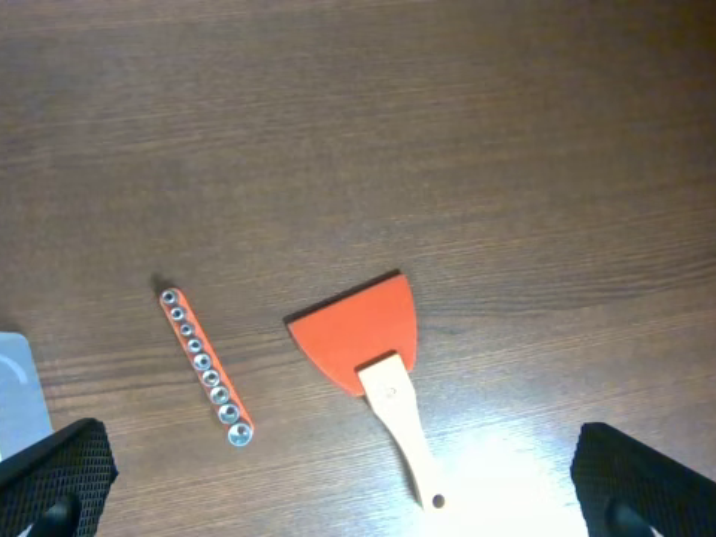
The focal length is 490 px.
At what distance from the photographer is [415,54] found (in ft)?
1.33

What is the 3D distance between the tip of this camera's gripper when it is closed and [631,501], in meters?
0.05

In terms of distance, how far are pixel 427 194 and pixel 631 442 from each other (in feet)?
1.07

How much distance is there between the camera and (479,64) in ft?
1.37

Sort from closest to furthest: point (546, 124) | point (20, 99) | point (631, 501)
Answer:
point (631, 501)
point (20, 99)
point (546, 124)

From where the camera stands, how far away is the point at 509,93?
42.0 centimetres

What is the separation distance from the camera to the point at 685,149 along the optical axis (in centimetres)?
45.0

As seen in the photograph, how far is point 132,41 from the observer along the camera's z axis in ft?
1.19

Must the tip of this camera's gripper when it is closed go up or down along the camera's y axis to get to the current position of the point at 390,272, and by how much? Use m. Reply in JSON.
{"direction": "up", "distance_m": 0.032}

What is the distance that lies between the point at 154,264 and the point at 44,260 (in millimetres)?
76

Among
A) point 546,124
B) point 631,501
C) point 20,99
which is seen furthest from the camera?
point 546,124

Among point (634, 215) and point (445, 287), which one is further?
point (634, 215)

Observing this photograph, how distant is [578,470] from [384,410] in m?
0.28

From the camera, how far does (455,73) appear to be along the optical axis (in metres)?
0.41

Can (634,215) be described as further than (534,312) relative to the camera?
Yes

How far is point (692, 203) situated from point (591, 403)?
20.6 cm

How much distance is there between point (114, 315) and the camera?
34.0cm

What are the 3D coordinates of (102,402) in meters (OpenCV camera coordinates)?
(-0.181, 0.095, 0.334)

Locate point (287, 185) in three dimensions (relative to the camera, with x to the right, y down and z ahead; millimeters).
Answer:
(-55, -64, 374)

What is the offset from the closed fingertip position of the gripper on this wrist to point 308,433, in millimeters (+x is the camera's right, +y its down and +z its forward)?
(-33, 88, 265)

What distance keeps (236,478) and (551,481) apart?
249 mm

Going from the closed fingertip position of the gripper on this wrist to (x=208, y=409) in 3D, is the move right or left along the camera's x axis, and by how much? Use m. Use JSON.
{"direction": "left", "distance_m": 0.105}

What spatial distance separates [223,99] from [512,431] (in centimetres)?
34.8

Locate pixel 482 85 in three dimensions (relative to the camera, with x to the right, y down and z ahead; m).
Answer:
(0.106, -0.156, 0.416)

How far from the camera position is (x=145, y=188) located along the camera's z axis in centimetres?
35.3

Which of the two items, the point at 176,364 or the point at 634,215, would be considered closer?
the point at 176,364

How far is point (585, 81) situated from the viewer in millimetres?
436
